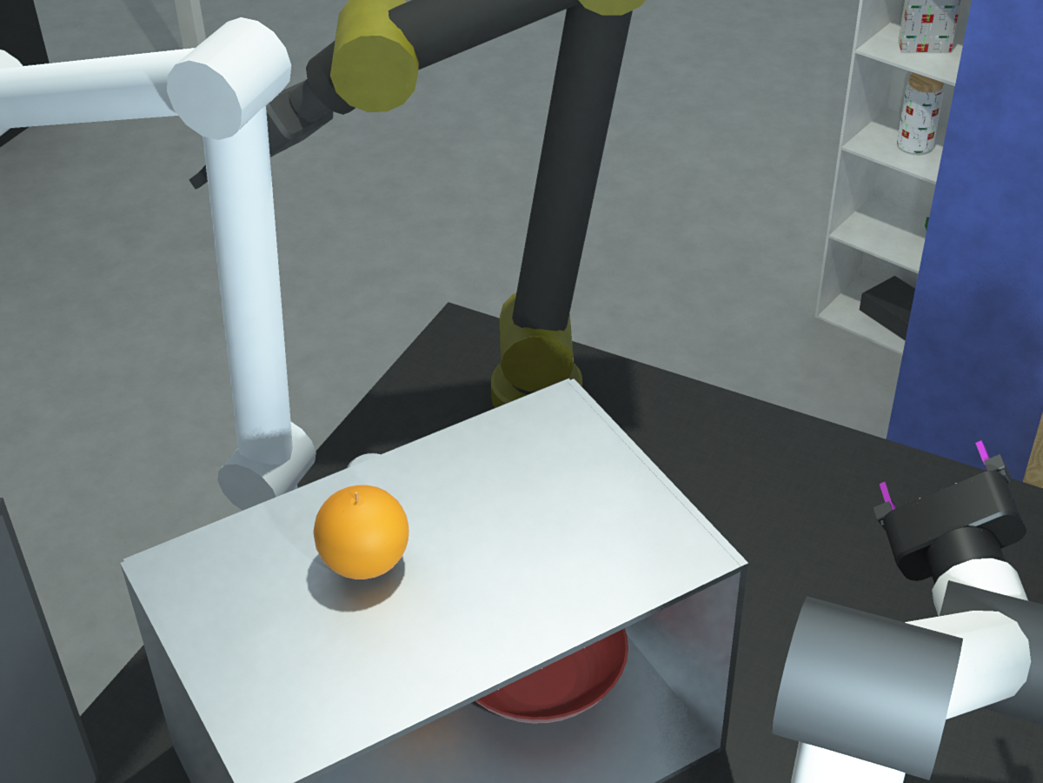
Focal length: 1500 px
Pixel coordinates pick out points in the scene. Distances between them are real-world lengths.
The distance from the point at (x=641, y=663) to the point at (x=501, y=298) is six feet.
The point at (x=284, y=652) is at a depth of four feet.
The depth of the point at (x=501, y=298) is eleven feet.
